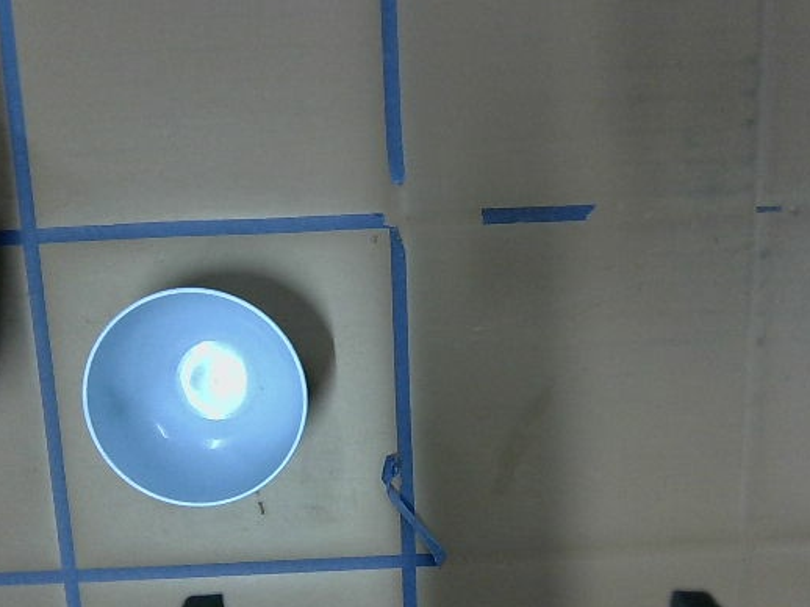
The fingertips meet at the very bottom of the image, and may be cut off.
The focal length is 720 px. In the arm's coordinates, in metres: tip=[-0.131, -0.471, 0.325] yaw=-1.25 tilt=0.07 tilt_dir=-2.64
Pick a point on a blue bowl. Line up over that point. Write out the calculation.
Blue bowl: at (194, 388)
Where the gripper would land: (407, 340)
Error right in the picture ≈ -0.144 m
Error up in the picture ≈ -0.031 m
Picture right, in the arm's axes = (cos(yaw), sin(yaw)) = (cos(-1.25), sin(-1.25)) = (0.315, -0.949)
Picture up, in the arm's axes = (-sin(yaw), cos(yaw)) = (0.949, 0.315)
Move = error right × picture right + error up × picture up = -0.144 × (0.315, -0.949) + (-0.031) × (0.949, 0.315) = (-0.075, 0.127) m
Goal = tip + move = (-0.131, -0.471) + (-0.075, 0.127) = (-0.206, -0.344) m
Length of the move = √((-0.075)² + 0.127²) = 0.147 m
Already lined up (within 0.02 m)? 0.147 ≥ 0.02, so no
